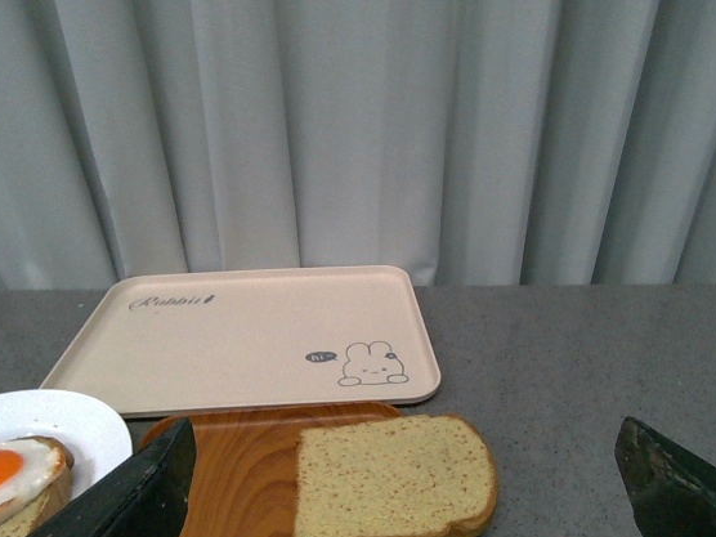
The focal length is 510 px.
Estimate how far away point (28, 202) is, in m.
0.60
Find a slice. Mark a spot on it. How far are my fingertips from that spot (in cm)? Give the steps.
Where the fingertips would meet: at (393, 430), depth ≈ 10.0 cm
Slice: at (389, 489), depth ≈ 35.4 cm
Forward = object depth - fingertip depth = 35.4 - 10.0 = 25.4 cm
Right of the fingertips ≈ 1.7 cm
Down from the fingertips ≈ 9.9 cm
Total distance = √(forward² + right² + down²) = √(25.4² + 1.7² + 9.9²) = 27.3 cm
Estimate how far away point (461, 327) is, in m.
0.58
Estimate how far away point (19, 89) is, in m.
0.54
